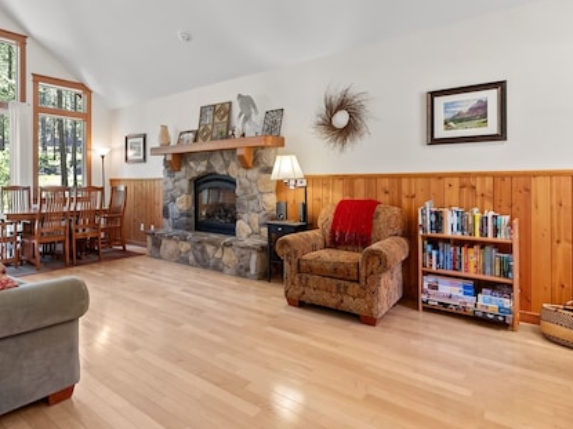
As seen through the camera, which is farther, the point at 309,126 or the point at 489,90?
the point at 309,126

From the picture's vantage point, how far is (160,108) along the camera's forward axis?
5.73m

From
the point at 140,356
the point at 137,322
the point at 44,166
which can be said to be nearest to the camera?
the point at 140,356

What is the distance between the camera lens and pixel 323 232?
3691 mm

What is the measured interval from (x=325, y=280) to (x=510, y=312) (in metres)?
1.34

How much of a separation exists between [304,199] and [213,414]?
286 cm

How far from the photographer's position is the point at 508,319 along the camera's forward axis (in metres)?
3.08

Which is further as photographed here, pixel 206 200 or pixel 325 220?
pixel 206 200

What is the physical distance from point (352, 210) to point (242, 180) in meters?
1.67

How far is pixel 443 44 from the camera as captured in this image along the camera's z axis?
3.43 meters

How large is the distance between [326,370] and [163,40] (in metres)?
4.30

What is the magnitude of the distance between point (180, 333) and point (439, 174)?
261 cm

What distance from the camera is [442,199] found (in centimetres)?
355

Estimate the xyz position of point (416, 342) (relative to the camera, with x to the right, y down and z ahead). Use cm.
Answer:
(85, 86, 275)

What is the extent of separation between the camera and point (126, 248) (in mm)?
5727

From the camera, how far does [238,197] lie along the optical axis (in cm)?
477

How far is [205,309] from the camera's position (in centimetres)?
317

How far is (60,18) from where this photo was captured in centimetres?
465

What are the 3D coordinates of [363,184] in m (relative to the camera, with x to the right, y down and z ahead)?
(0.76, -0.33, 3.95)

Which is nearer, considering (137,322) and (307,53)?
(137,322)

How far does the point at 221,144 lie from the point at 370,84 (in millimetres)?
1880

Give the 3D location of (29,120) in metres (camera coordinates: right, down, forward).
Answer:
(-4.12, -1.50, 5.31)

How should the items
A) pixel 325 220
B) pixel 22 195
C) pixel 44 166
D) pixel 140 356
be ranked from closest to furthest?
pixel 140 356, pixel 325 220, pixel 22 195, pixel 44 166
